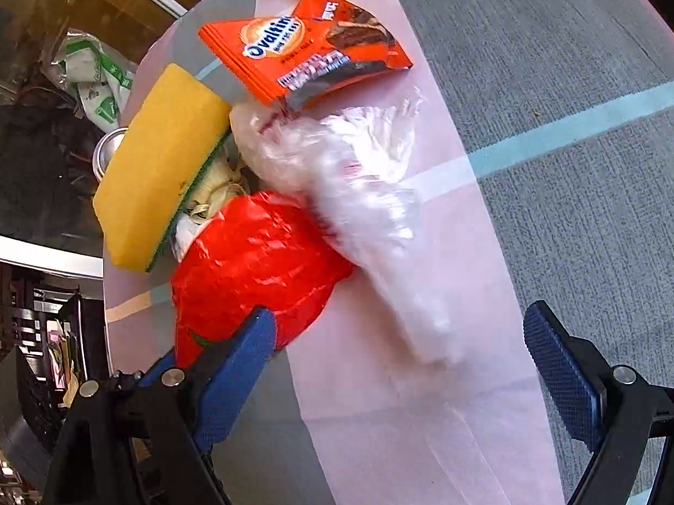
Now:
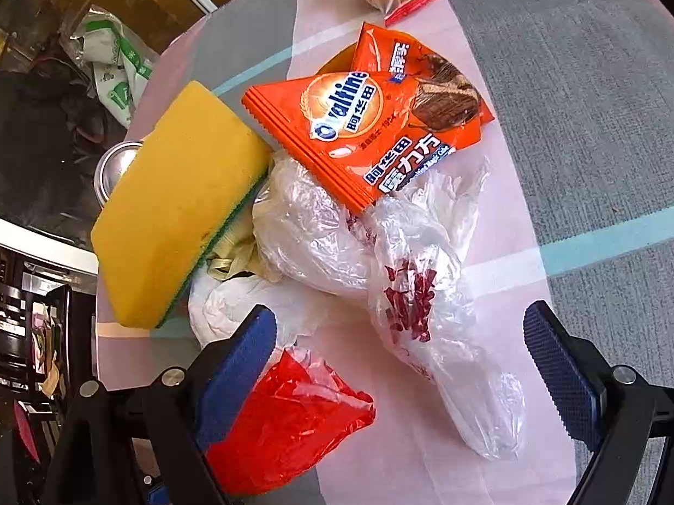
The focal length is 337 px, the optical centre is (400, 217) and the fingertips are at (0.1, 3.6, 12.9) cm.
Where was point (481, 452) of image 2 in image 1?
[440, 362]
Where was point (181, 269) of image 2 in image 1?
[164, 215]
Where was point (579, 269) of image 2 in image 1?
[507, 168]
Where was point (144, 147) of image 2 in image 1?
[132, 124]
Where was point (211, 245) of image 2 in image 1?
[189, 192]
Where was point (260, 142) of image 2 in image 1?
[224, 102]
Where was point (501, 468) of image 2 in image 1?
[461, 374]
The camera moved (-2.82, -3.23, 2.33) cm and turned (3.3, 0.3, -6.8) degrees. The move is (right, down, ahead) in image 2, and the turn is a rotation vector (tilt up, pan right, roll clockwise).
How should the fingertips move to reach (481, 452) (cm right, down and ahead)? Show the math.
Match in image 1: (440, 362)
Lens distortion: too large to triangulate
Depth ~ 12.0 cm
Right of the camera ~ 3.6 cm
Down from the camera ~ 10.5 cm
Offset = (right, down, depth) - fingertips = (3.6, 10.5, 12.0) - (0.1, 3.6, 12.9) = (3.5, 6.9, -0.9) cm
Would closing now pinch that exact spot? no
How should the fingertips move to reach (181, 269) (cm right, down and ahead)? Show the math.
Match in image 1: (164, 215)
Lens distortion: too large to triangulate
Depth ~ 12.7 cm
Right of the camera ~ -9.9 cm
Down from the camera ~ 2.3 cm
Offset = (right, down, depth) - fingertips = (-9.9, 2.3, 12.7) - (0.1, 3.6, 12.9) = (-10.0, -1.3, -0.2) cm
Would closing now pinch that exact spot? no
